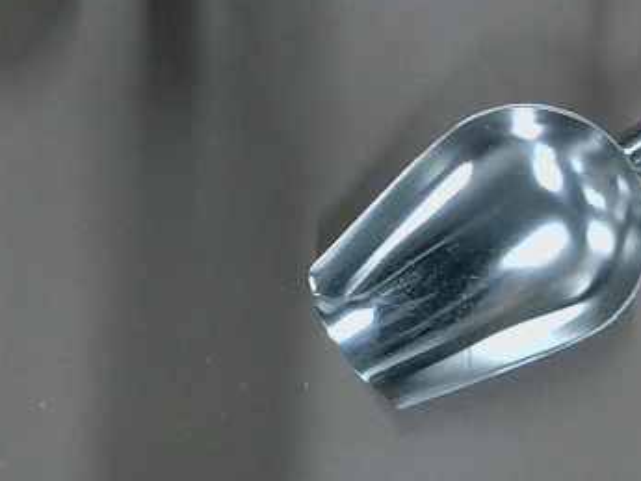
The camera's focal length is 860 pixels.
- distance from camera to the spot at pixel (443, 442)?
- 14.9 in.
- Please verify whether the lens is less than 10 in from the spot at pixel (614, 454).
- No.
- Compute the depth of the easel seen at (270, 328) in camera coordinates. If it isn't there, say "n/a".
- n/a
